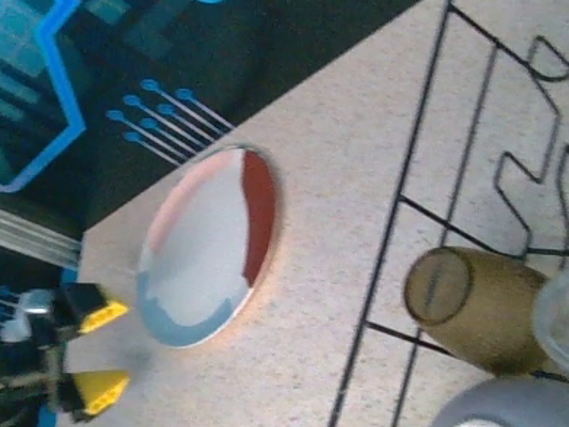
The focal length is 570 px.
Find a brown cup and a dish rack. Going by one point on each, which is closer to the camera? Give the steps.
Brown cup: at (469, 299), depth ~ 31.6 cm
Dish rack: at (546, 155), depth ~ 41.9 cm
Depths: 31.6 < 41.9
Answer: brown cup
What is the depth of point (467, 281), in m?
0.319
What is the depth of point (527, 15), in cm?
47.4
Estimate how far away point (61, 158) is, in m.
0.811
